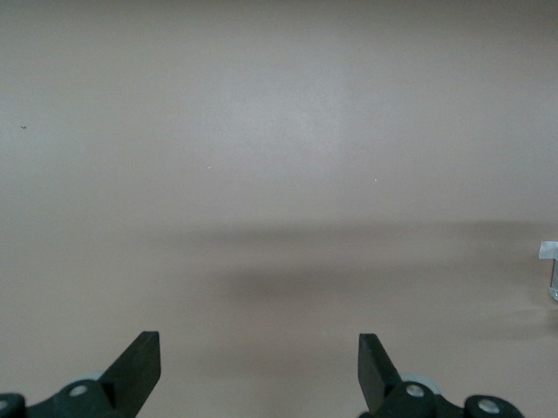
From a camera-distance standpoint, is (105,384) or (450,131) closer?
(105,384)

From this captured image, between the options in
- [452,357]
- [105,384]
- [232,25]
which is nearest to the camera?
[105,384]

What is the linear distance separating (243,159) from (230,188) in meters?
0.052

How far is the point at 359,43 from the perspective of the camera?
1.712 feet

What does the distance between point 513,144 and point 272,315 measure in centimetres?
48.9

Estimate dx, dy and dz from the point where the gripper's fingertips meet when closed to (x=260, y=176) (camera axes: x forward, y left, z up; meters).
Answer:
(0.389, 0.025, 0.122)

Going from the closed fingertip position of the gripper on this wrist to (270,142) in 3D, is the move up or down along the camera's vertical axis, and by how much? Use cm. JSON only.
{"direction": "up", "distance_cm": 17.6}

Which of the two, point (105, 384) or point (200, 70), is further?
point (200, 70)

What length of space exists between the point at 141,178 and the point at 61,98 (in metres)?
0.178

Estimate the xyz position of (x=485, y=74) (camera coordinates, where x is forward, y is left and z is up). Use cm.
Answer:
(52.6, -32.0, 21.8)

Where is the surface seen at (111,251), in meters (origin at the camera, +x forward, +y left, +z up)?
(0.574, 0.291, -0.066)

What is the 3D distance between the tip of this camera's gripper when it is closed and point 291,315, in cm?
43.8

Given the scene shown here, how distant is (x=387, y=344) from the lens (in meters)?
0.591

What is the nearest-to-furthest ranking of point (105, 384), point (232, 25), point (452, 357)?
1. point (105, 384)
2. point (232, 25)
3. point (452, 357)

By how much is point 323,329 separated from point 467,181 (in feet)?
1.141

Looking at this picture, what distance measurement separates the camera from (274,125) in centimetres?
54.1

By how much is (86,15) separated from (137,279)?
430 millimetres

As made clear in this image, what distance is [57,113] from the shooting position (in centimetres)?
54.2

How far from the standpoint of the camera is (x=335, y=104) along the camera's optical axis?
0.535 meters

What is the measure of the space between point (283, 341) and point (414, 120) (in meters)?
0.432

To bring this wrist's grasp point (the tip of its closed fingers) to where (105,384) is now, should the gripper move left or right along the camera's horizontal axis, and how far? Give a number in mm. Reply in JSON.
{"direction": "left", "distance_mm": 50}

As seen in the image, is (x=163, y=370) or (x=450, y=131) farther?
(x=163, y=370)

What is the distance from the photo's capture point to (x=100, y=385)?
0.365 feet

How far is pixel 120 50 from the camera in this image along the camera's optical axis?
1.730ft

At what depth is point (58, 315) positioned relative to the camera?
1.939 feet

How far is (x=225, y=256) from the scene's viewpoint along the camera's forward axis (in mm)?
573

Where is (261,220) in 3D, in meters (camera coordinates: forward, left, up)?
(0.563, 0.034, -0.013)
